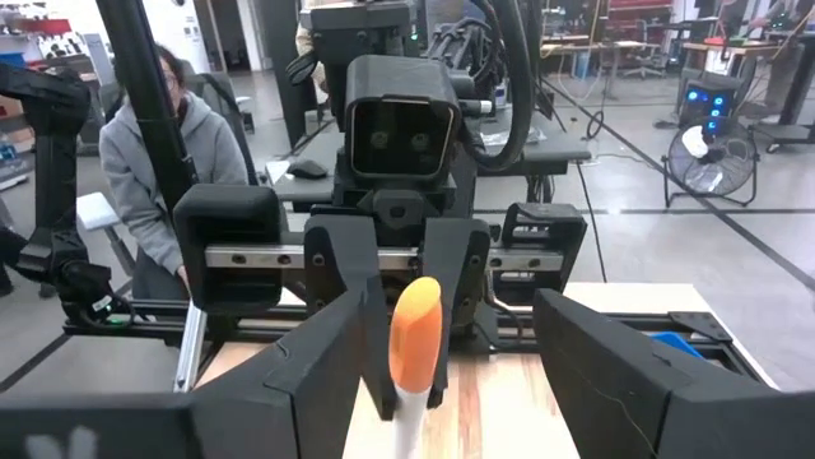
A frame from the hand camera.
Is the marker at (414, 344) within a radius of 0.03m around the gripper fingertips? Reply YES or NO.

YES

